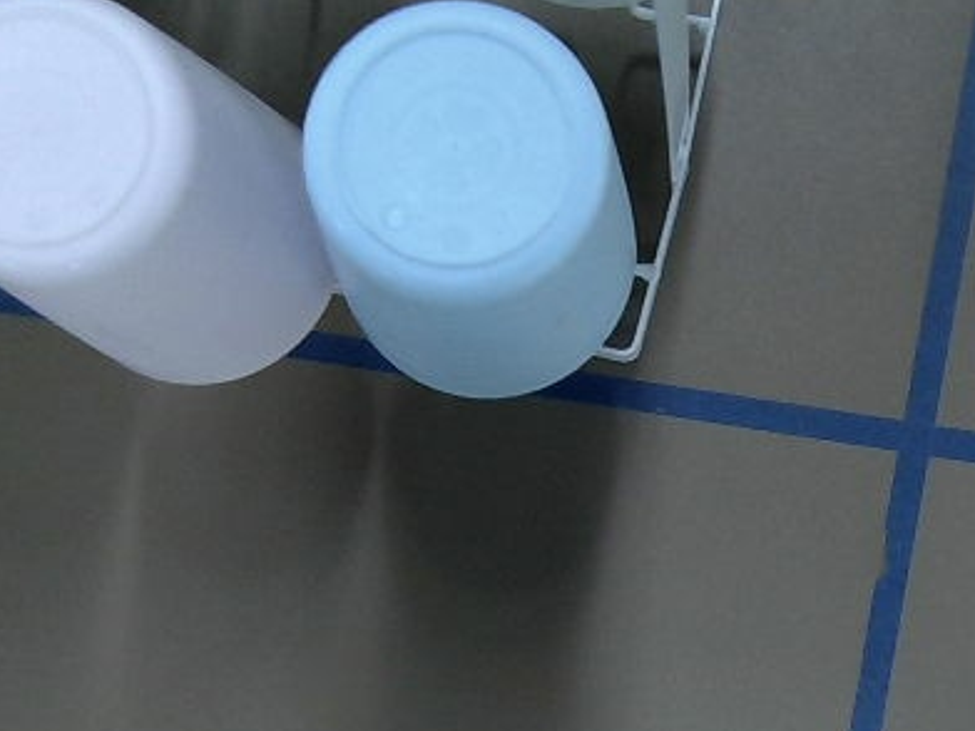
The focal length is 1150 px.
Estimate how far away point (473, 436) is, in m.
0.370
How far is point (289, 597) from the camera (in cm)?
37.5
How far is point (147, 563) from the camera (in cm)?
37.7
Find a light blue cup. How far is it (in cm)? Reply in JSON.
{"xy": [463, 175], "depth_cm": 21.2}
